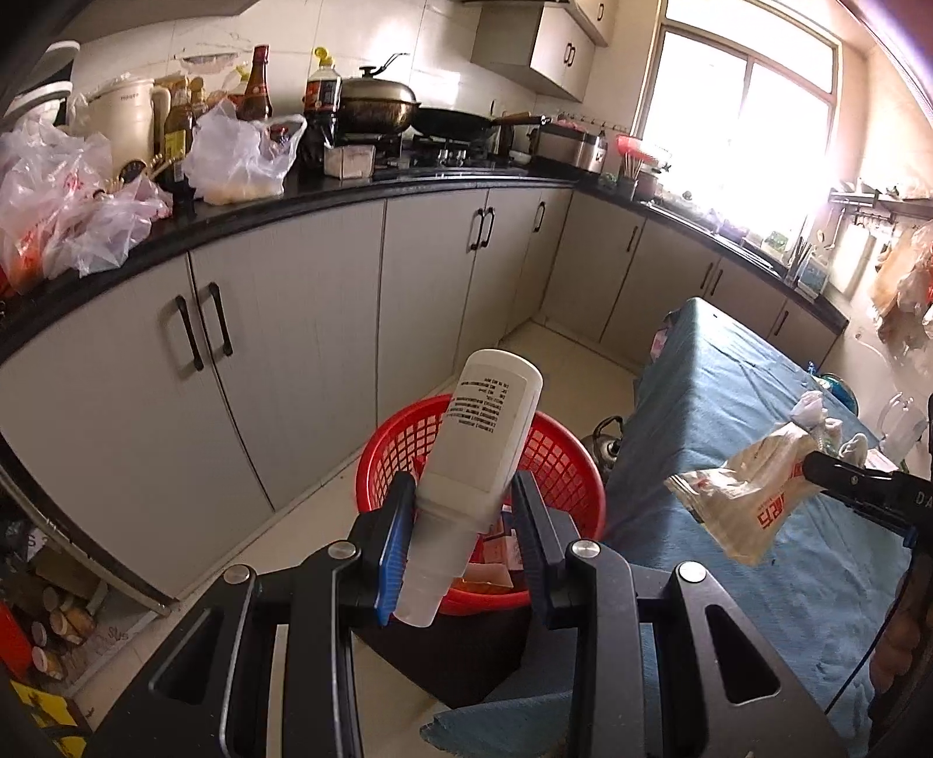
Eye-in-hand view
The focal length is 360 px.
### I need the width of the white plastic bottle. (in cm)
about 2.7 cm

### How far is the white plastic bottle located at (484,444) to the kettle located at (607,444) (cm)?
about 104.1 cm

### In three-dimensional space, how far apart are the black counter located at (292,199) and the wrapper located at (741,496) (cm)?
about 61.5 cm

